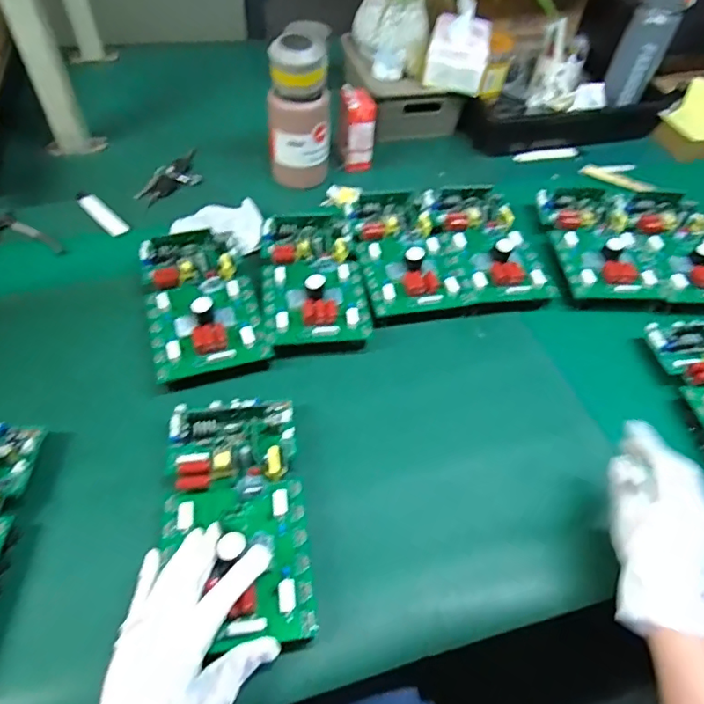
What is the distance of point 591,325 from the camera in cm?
67.1

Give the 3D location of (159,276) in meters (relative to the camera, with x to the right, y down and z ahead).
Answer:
(-0.231, -0.090, 0.621)

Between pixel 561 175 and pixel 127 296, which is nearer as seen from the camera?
pixel 127 296

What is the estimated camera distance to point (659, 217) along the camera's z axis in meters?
0.755

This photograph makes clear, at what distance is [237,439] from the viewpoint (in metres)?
0.511

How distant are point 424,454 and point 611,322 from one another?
318 mm

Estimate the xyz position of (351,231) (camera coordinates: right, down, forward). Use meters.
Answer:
(-0.001, -0.165, 0.711)

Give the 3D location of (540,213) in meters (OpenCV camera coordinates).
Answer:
(0.282, -0.207, 0.772)

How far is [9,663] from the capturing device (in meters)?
0.415

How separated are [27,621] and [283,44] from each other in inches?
27.48

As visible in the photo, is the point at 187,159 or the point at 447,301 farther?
the point at 187,159

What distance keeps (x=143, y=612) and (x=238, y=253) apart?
1.434ft

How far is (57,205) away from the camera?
75.6 cm

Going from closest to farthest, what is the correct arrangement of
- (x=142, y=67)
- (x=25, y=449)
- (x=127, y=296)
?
(x=25, y=449) < (x=127, y=296) < (x=142, y=67)

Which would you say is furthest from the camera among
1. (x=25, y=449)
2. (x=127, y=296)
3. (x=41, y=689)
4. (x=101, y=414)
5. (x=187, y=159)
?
(x=187, y=159)

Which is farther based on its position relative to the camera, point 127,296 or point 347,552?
point 127,296

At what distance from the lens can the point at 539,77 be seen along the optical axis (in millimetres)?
990

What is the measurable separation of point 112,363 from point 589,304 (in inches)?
23.41

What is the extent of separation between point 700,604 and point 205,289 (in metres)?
0.561

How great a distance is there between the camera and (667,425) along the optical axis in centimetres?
58.3

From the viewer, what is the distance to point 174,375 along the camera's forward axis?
556 mm

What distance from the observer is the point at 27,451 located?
48.4 centimetres

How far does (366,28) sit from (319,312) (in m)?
0.586
